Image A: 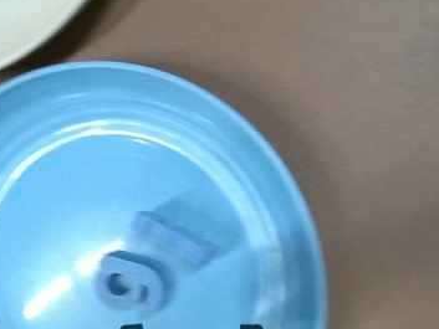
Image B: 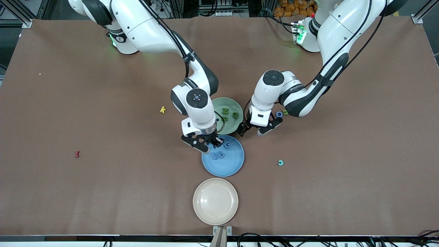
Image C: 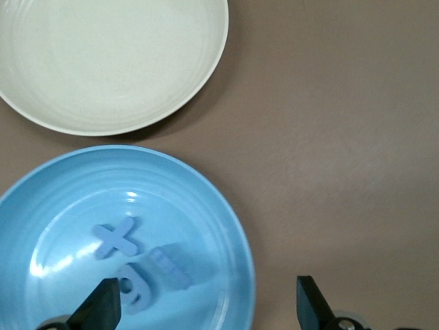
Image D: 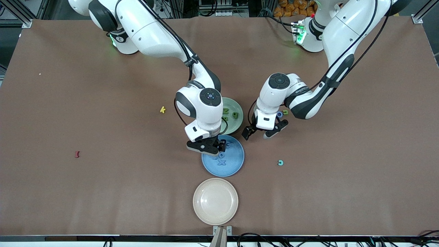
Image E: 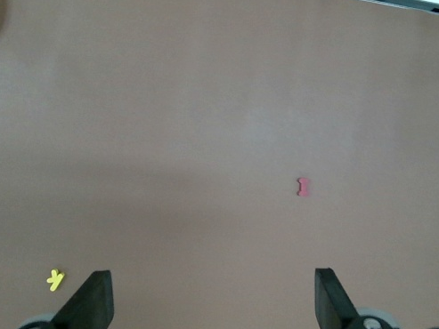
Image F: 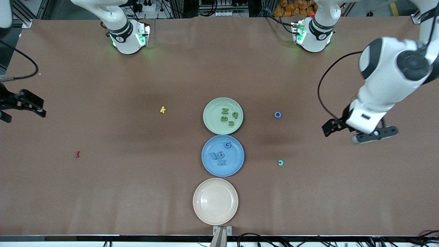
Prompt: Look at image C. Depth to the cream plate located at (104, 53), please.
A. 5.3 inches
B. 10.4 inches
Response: B

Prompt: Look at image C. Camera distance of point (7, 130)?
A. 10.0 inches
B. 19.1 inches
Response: A

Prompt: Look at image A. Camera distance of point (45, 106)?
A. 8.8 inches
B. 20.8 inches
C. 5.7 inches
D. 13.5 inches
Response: A

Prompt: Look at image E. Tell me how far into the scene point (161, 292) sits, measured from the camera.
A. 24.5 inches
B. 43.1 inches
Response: A

